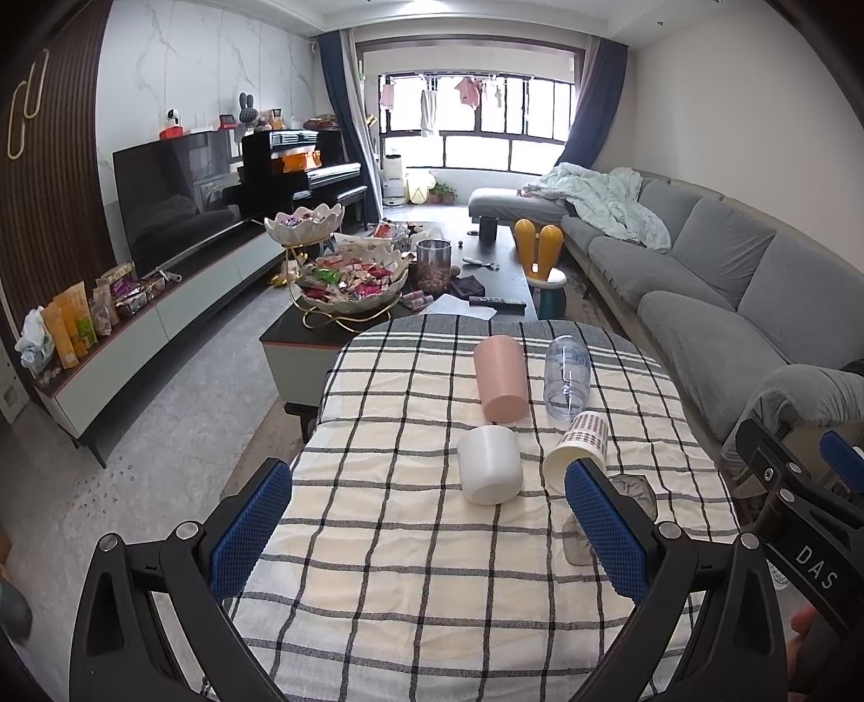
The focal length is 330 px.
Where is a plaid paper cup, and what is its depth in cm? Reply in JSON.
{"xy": [578, 450], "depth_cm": 31.0}
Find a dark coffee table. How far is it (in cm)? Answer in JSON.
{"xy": [346, 324], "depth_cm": 78.2}
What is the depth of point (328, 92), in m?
2.480
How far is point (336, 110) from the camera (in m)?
2.605
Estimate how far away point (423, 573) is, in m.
0.272
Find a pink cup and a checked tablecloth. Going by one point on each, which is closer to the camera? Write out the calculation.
Pink cup: at (500, 378), depth ≈ 41.7 cm
Checked tablecloth: at (389, 540), depth ≈ 30.1 cm
Depths: 30.1 < 41.7
Answer: checked tablecloth
